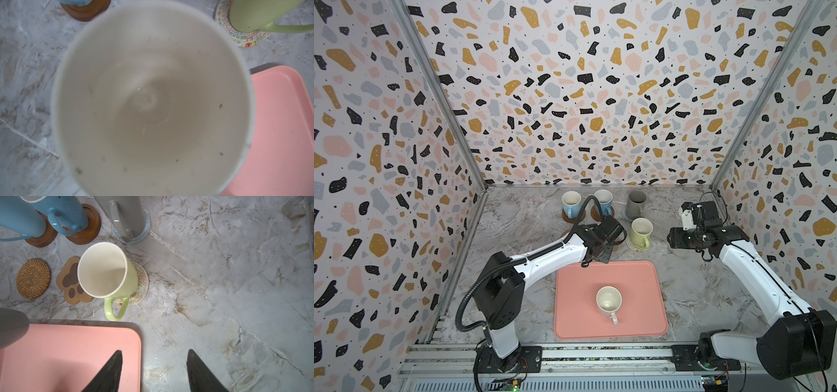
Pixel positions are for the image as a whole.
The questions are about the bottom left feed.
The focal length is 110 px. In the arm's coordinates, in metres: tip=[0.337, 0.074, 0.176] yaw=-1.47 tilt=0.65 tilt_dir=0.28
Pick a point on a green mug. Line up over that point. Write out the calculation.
Green mug: at (102, 272)
Where the gripper would land: (164, 329)
Offset right in the image ≈ -0.121 m
Offset up in the image ≈ 0.108 m
Image right, in the arm's axes = (cos(yaw), sin(yaw)) = (cos(-1.47), sin(-1.47)) = (0.101, -0.995)
Image up, in the arm's axes = (-sin(yaw), cos(yaw)) = (0.995, 0.101)
Move = offset right × image right + offset up × image up = -0.121 × (0.101, -0.995) + 0.108 × (0.995, 0.101) = (0.095, 0.131) m
Goal = tip + move = (0.337, 0.074) + (0.095, 0.131) = (0.432, 0.205) m
Length of the move = √(0.095² + 0.131²) = 0.162 m
Lined up before moving (within 0.02 m)? 0.162 ≥ 0.02, so no
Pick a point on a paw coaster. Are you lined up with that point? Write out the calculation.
Paw coaster: at (69, 281)
Where the gripper would land: (164, 329)
Offset right in the image ≈ -0.247 m
Offset up in the image ≈ 0.111 m
Image right, in the arm's axes = (cos(yaw), sin(yaw)) = (cos(-1.47), sin(-1.47)) = (0.101, -0.995)
Image up, in the arm's axes = (-sin(yaw), cos(yaw)) = (0.995, 0.101)
Move = offset right × image right + offset up × image up = -0.247 × (0.101, -0.995) + 0.111 × (0.995, 0.101) = (0.085, 0.257) m
Goal = tip + move = (0.337, 0.074) + (0.085, 0.257) = (0.422, 0.331) m
Length of the move = √(0.085² + 0.257²) = 0.271 m
Lined up (within 0.02 m)? 0.271 ≥ 0.02, so no
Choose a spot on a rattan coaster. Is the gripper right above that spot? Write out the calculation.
Rattan coaster: at (32, 278)
Where the gripper would land: (164, 329)
Offset right in the image ≈ -0.363 m
Offset up in the image ≈ 0.121 m
Image right, in the arm's axes = (cos(yaw), sin(yaw)) = (cos(-1.47), sin(-1.47)) = (0.101, -0.995)
Image up, in the arm's axes = (-sin(yaw), cos(yaw)) = (0.995, 0.101)
Move = offset right × image right + offset up × image up = -0.363 × (0.101, -0.995) + 0.121 × (0.995, 0.101) = (0.084, 0.373) m
Goal = tip + move = (0.337, 0.074) + (0.084, 0.373) = (0.421, 0.447) m
Length of the move = √(0.084² + 0.373²) = 0.382 m
Lined up (within 0.02 m)? 0.382 ≥ 0.02, so no
